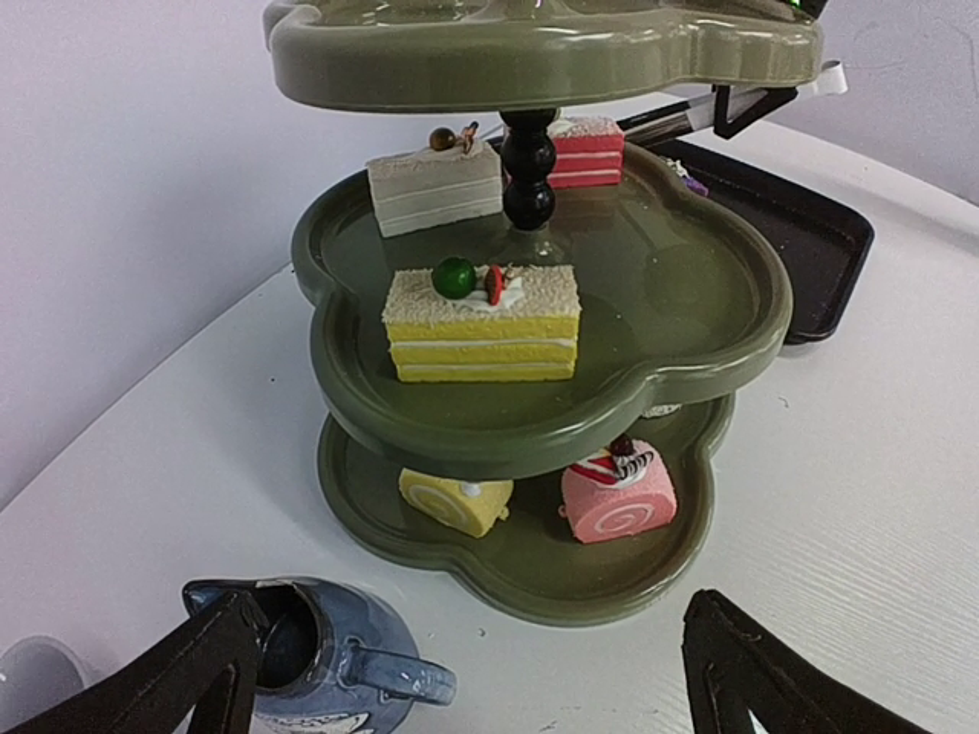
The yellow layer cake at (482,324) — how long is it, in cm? 6.5cm
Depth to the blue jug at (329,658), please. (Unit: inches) 7.0in
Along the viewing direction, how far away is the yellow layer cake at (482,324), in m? 0.171m
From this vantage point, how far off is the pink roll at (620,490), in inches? 9.7in
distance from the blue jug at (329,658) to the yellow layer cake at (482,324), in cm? 14.2cm
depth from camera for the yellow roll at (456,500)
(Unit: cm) 26.2cm
